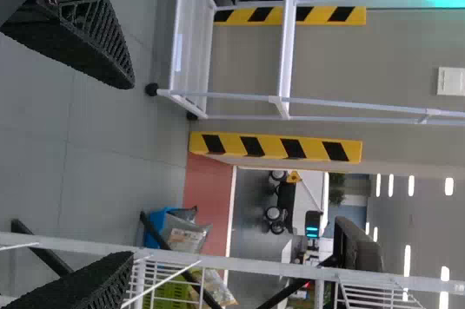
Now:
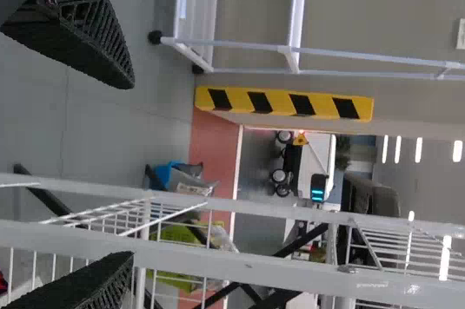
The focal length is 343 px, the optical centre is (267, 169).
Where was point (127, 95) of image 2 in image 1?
[124, 144]
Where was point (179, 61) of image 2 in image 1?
[174, 110]
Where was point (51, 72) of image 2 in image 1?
[52, 128]
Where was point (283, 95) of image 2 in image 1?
[275, 140]
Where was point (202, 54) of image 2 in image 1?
[196, 102]
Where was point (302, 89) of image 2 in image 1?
[293, 134]
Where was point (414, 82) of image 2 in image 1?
[399, 125]
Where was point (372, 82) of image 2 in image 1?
[359, 127]
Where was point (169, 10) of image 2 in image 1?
[165, 63]
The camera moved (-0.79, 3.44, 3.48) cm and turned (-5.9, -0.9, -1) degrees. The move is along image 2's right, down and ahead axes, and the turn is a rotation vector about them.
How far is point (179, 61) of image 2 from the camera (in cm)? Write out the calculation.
In image 1: (174, 110)
Lens distortion: small
Without the rotation = (174, 110) rotated by (5.9, 0.9, 1) degrees = (179, 72)
Disparity in y = 72 - 61 = 11 px
Pixels from centre = 72 - 169 = -97 px
Depth = (focal length · move down - pixels from centre · move ahead) / disparity = (343 · 3.44 - (-97) · 3.48) / 11 = (1179.92 - (-337.56)) / 11 = 1517.48 / 11 = 138.0 cm
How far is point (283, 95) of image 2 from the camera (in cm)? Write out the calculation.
In image 1: (275, 140)
Lens distortion: small
Without the rotation = (275, 140) rotated by (5.9, 0.9, 1) degrees = (281, 104)
Disparity in y = 104 - 95 = 9 px, too small to triangulate
Estimated depth ≈ 148.3 cm
